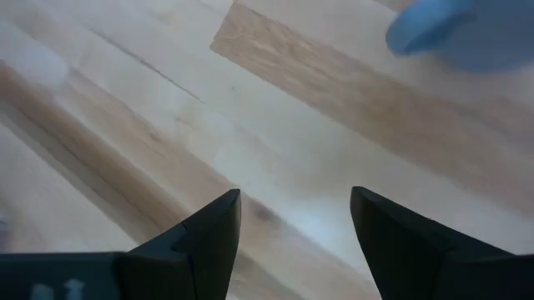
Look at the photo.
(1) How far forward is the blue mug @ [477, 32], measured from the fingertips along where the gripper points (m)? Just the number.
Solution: 0.104
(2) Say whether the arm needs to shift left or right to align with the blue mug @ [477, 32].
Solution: right
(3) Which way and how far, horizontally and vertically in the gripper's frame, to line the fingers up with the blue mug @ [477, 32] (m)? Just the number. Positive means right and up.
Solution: [0.131, 0.070]
